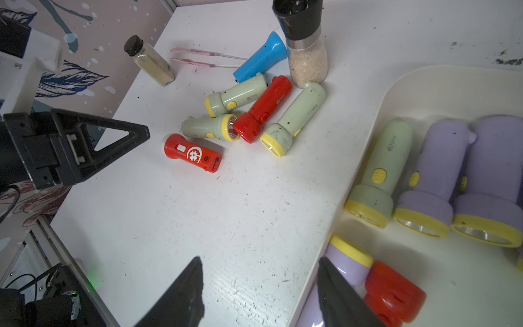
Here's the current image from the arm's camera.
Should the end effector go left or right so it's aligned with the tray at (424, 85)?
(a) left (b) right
b
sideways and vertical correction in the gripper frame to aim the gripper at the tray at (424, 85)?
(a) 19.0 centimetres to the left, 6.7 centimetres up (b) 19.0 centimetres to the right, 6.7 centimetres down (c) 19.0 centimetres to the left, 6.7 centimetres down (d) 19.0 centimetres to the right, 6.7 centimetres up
d
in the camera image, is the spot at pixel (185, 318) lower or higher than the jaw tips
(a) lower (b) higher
a
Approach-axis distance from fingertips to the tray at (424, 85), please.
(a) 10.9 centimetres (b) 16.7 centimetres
b
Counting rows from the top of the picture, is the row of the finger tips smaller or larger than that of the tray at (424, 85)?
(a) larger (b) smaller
a
